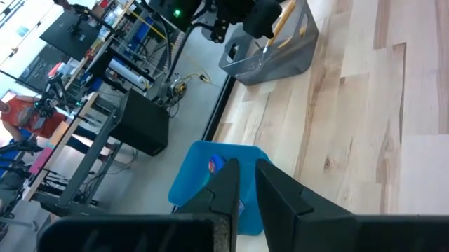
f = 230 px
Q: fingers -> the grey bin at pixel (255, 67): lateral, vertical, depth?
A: right: 4.8 cm / up: 1.2 cm / forward: 40.0 cm
